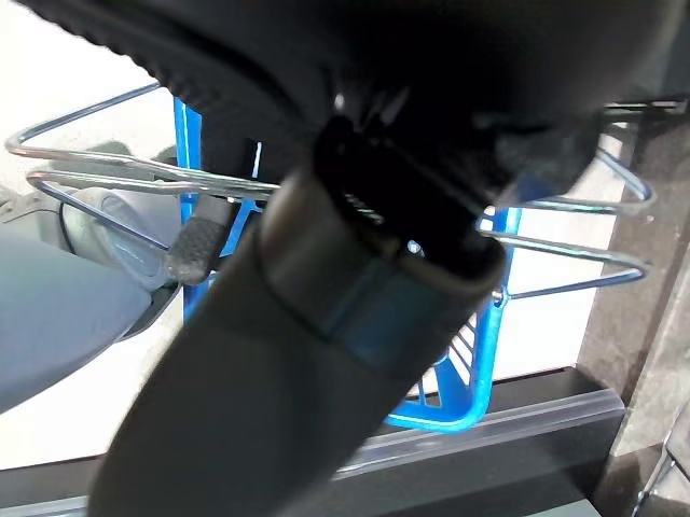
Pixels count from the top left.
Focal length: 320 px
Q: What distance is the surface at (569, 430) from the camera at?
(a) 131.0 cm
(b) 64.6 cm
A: b
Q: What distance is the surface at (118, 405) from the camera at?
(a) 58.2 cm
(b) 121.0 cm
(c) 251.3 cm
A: a
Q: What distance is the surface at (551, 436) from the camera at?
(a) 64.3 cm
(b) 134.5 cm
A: a
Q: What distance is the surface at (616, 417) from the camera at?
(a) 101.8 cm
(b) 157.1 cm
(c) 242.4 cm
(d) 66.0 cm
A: d
